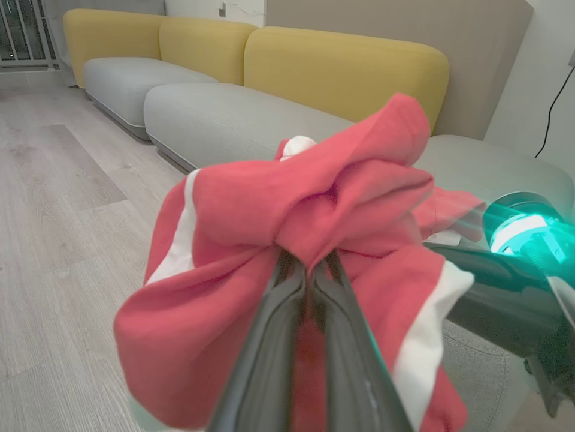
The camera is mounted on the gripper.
(1) For this image, determine the depth of point (x=16, y=74). Answer in a sentence.
Solution: Point (x=16, y=74) has a depth from the camera of 8.9 ft.
(2) How far is point (x=514, y=30) from point (x=90, y=83)? Answer in a sentence.
Solution: From point (x=514, y=30) to point (x=90, y=83) it is 8.5 ft.
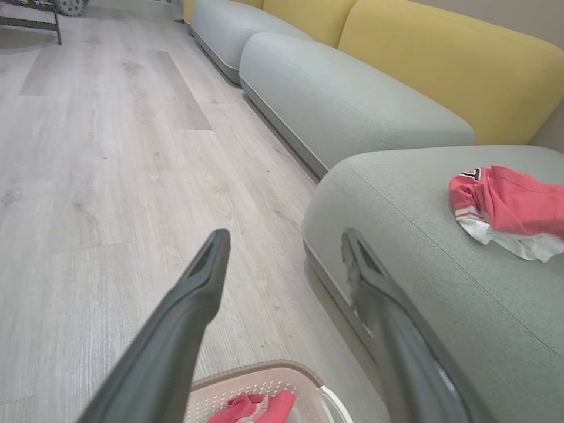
(3) For this image, determine the depth of point (x=72, y=249). Answer in a sentence.
Solution: Point (x=72, y=249) has a depth from the camera of 2.2 ft.
(4) How far is point (x=14, y=172) from point (x=11, y=257)? Answer in a sentence.
Solution: From point (x=14, y=172) to point (x=11, y=257) it is 1.1 ft.
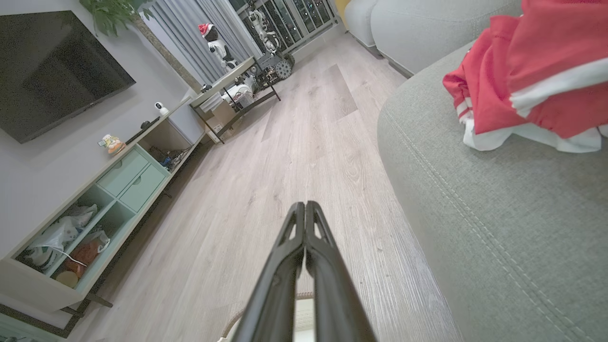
(5) For this image, determine the depth of point (x=157, y=24). Answer in a sentence.
Solution: Point (x=157, y=24) has a depth from the camera of 10.3 ft.
(6) How far is point (x=386, y=285) from point (x=254, y=171)? Answer in a sentence.
Solution: From point (x=386, y=285) to point (x=254, y=171) it is 3.4 ft.
